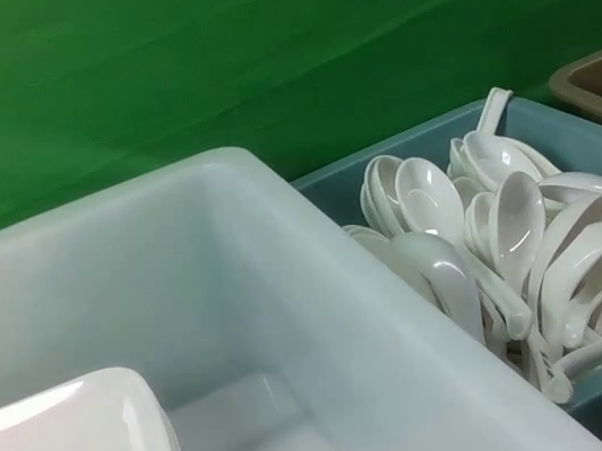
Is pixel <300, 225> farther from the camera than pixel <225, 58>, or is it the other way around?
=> pixel <225, 58>
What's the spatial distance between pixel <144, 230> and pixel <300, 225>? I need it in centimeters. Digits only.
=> 13.3
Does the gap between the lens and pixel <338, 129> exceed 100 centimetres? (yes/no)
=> no
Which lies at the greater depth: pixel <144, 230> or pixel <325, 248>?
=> pixel <144, 230>
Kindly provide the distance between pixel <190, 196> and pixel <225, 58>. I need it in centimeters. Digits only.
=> 9.3
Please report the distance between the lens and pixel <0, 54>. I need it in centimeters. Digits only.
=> 58.4
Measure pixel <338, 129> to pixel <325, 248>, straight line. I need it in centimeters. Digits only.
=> 22.4
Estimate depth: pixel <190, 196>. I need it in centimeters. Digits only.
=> 61.8
